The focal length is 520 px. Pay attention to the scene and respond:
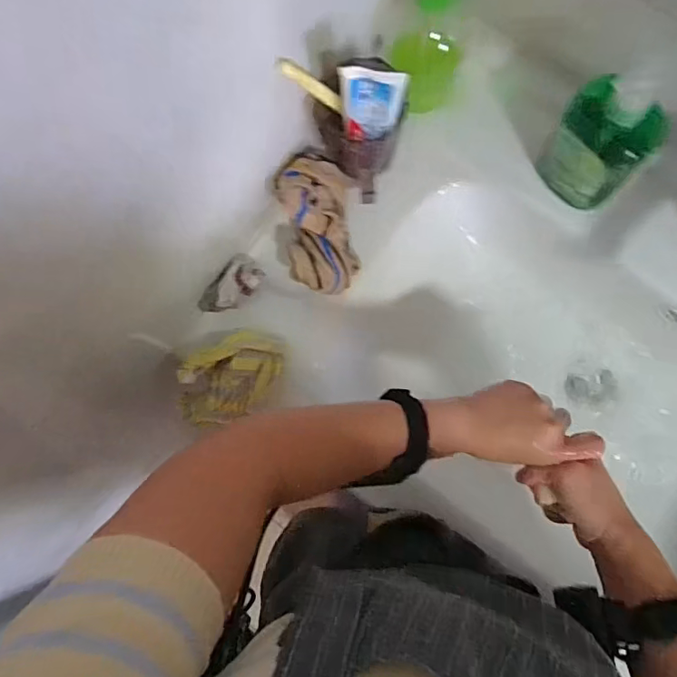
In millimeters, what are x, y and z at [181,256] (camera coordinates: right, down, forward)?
(-142, -72, 469)

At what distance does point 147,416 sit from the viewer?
0.58 metres

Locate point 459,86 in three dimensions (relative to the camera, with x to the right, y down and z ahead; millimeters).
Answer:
(123, -255, 555)

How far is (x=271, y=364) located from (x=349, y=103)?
0.24 metres

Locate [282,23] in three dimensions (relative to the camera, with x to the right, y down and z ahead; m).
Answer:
(-0.043, -0.237, 0.411)

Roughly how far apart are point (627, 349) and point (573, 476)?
260 mm

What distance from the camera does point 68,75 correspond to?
278 millimetres

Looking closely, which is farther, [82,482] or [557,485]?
[82,482]

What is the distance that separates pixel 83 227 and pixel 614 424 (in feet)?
1.99

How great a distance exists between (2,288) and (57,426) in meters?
0.21

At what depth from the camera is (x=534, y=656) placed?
0.25m

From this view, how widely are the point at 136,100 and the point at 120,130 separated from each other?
2.0 centimetres

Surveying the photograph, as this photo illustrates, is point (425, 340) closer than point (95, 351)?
No

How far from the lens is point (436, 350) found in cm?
65.4

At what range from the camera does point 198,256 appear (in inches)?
19.42

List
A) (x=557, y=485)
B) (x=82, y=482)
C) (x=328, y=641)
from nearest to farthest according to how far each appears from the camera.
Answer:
(x=328, y=641), (x=557, y=485), (x=82, y=482)

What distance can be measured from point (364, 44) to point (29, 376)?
1.398ft

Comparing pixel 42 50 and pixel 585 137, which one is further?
pixel 585 137

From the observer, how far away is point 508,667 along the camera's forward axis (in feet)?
0.78

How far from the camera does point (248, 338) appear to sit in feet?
1.66

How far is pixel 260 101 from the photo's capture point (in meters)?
0.44

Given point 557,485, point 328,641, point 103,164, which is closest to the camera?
point 328,641

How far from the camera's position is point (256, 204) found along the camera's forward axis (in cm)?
53.2
